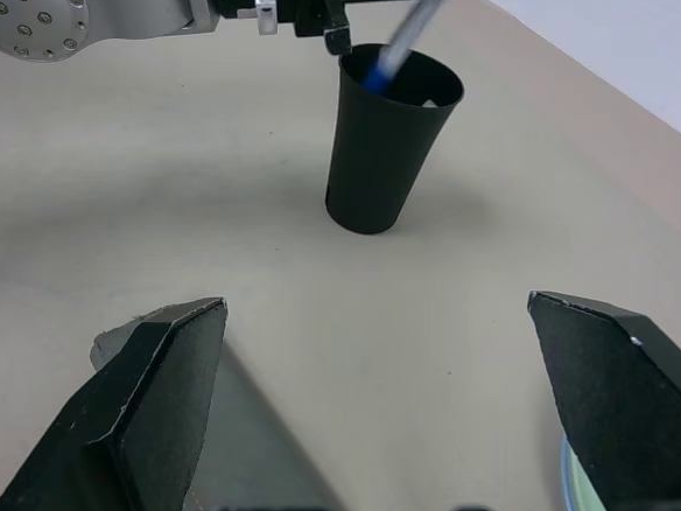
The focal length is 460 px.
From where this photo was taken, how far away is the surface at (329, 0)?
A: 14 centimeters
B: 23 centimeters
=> B: 23 centimeters
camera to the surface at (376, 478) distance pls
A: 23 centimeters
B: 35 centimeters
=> A: 23 centimeters
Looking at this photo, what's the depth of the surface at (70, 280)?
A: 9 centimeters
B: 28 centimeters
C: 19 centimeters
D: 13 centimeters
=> B: 28 centimeters
